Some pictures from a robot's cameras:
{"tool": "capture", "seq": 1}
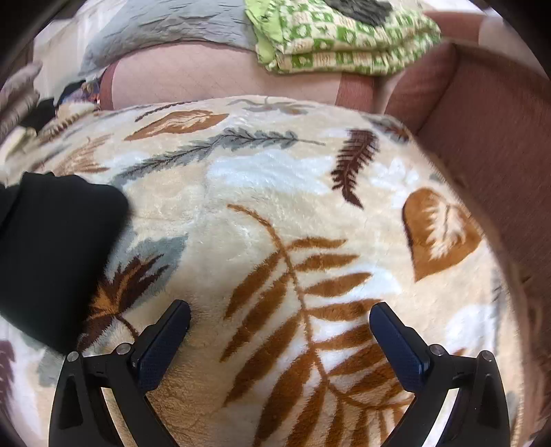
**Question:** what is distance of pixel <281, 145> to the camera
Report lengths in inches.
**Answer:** In camera coordinates, pixel <281, 145> has a depth of 9.0 inches.

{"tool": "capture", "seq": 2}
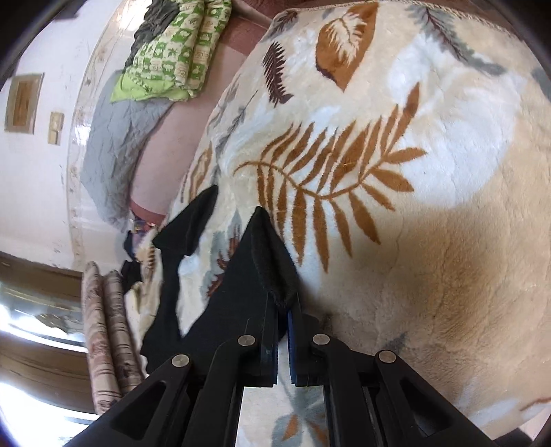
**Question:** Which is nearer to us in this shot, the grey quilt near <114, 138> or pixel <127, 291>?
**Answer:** Checking the grey quilt near <114, 138> against pixel <127, 291>, the one with less depth is the grey quilt near <114, 138>.

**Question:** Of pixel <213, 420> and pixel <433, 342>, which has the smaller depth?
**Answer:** In the depth comparison of pixel <213, 420> and pixel <433, 342>, the closer one is pixel <213, 420>.

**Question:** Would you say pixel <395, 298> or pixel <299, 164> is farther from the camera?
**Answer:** Of pixel <395, 298> and pixel <299, 164>, the camera is farther from pixel <299, 164>.

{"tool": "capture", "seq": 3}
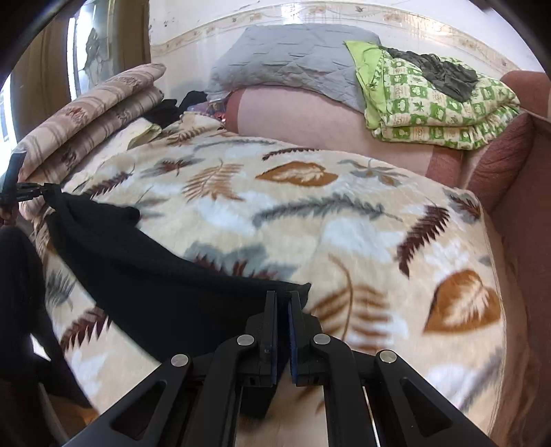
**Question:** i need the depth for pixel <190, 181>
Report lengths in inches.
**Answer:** Pixel <190, 181> has a depth from the camera of 15.8 inches.

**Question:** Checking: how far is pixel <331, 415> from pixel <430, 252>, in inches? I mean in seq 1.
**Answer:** Between pixel <331, 415> and pixel <430, 252>, the distance is 6.2 inches.

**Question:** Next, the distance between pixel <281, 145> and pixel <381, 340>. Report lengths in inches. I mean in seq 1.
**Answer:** Measured point to point, pixel <281, 145> and pixel <381, 340> are 8.6 inches apart.

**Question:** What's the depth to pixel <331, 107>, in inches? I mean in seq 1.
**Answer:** The range from the camera to pixel <331, 107> is 15.2 inches.

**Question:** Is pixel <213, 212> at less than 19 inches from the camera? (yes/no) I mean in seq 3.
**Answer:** Yes

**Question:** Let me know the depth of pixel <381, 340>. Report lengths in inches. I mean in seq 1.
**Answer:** The distance from the camera to pixel <381, 340> is 3.5 inches.

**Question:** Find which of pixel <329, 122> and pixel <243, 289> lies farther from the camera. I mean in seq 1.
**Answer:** When pixel <329, 122> and pixel <243, 289> are compared by camera distance, the farther is pixel <329, 122>.

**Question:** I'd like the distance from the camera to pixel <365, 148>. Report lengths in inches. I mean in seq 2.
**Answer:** The distance between the lens and pixel <365, 148> is 4.7 inches.

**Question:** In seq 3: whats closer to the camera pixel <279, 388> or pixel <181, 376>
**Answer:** Out of pixel <279, 388> and pixel <181, 376>, closest to the camera is pixel <181, 376>.

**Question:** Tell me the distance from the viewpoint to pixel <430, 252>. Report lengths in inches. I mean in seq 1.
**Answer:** In camera coordinates, pixel <430, 252> has a depth of 6.2 inches.

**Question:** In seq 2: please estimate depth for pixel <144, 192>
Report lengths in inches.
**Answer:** The camera is separated from pixel <144, 192> by 25.5 inches.

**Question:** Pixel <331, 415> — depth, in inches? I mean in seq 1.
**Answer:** Pixel <331, 415> lies at roughly 3.0 inches from the camera.

